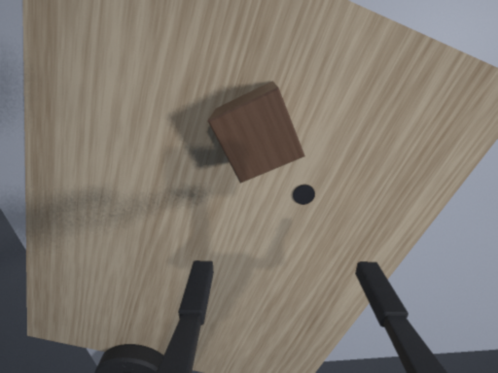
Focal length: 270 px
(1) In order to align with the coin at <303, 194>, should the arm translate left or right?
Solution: right
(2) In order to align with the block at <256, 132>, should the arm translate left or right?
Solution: left
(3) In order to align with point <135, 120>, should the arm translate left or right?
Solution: left
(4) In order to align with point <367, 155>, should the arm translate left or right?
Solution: right
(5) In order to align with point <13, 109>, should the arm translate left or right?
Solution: left
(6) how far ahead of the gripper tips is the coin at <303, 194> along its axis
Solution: 4.6 in
